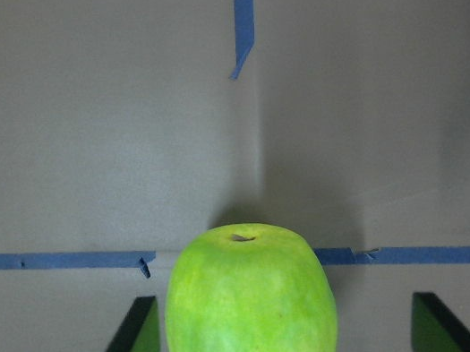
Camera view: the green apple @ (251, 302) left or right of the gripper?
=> Left.
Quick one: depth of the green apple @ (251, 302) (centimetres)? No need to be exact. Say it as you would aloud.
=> Seventeen centimetres.
